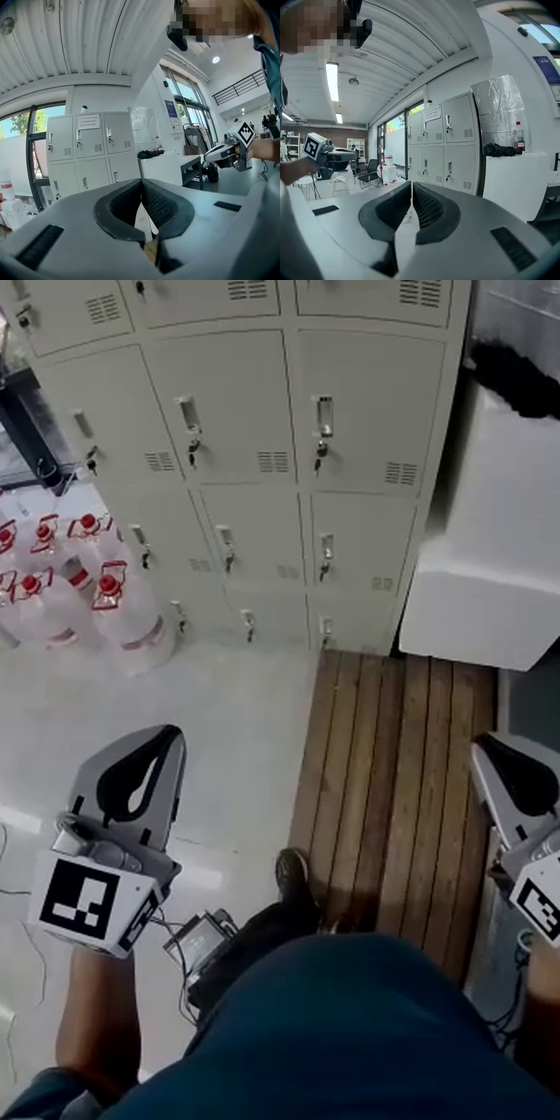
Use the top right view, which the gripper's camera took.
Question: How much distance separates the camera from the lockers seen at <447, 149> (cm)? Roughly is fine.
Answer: The camera is 82 centimeters from the lockers seen at <447, 149>.

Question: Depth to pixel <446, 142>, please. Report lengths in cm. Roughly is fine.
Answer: I'd estimate 83 centimeters.

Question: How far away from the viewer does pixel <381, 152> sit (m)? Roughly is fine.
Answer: Somewhere near 4.01 meters.

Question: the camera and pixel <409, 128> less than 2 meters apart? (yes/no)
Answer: Yes

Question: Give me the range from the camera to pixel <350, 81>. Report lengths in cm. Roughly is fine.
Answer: The camera is 104 centimeters from pixel <350, 81>.

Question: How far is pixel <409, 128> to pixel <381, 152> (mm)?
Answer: Approximately 3436 millimeters.

